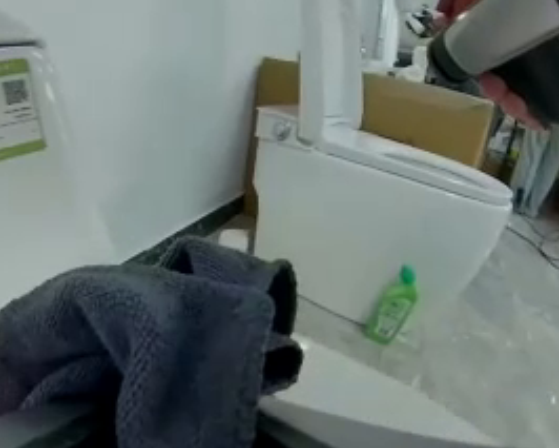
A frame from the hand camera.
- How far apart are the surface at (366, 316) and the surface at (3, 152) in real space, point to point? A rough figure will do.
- ~89 cm
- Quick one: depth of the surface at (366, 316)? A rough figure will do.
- ~88 cm
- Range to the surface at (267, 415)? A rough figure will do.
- ~8 cm
